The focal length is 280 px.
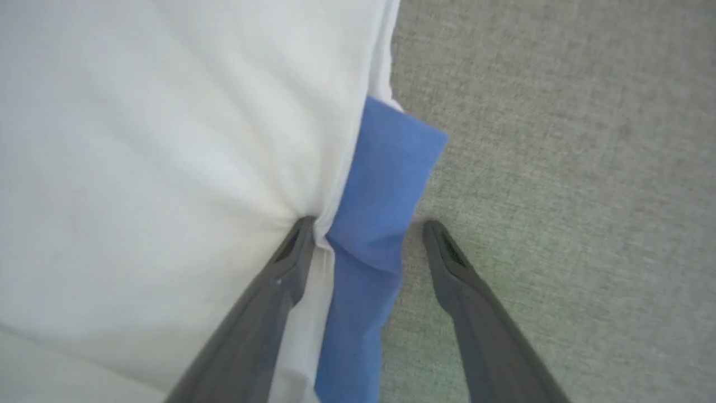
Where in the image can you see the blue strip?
(381, 184)

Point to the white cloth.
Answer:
(168,168)

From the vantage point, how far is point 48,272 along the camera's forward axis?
0.10 metres
